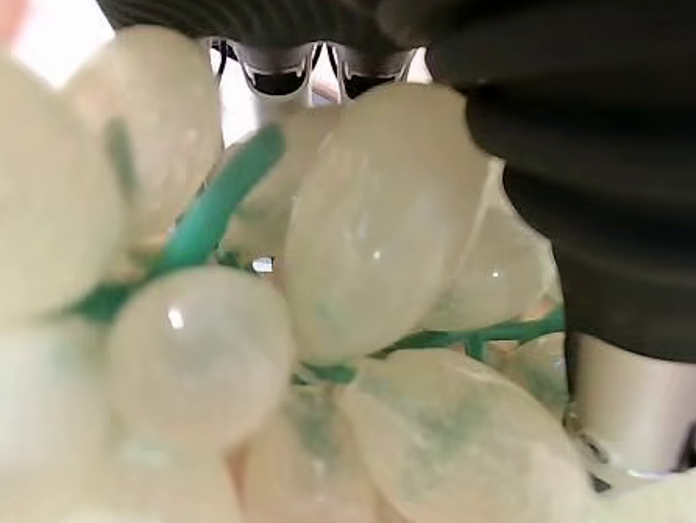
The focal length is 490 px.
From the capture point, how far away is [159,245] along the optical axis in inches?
3.33

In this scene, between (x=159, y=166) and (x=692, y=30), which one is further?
(x=159, y=166)

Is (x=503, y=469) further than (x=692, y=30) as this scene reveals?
Yes

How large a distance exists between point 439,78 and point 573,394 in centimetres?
5.2

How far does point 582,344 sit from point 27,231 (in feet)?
0.267

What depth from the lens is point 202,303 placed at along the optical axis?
3.00 inches

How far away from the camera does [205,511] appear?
0.074 meters

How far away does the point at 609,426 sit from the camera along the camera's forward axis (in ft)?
0.244

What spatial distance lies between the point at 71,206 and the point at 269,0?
42 mm

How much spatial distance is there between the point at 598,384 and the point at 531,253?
3.1 centimetres

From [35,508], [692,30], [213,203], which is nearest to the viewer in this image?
[692,30]

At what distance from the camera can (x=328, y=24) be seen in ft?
0.258

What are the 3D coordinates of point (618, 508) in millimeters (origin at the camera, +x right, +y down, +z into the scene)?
(44, 40, 78)

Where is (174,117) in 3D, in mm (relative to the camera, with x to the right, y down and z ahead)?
(-29, -24, 82)

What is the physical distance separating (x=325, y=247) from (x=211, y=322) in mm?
23

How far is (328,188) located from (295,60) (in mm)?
39

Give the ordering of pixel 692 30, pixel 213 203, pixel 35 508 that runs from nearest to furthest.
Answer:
pixel 692 30 → pixel 35 508 → pixel 213 203

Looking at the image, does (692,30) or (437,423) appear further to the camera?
(437,423)

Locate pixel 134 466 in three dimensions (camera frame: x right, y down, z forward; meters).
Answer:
(-0.034, 0.032, 0.073)

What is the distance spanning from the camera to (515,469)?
7.6cm

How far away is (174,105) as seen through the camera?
82 millimetres

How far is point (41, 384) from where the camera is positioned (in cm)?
6.9

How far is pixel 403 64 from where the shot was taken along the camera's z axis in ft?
0.358
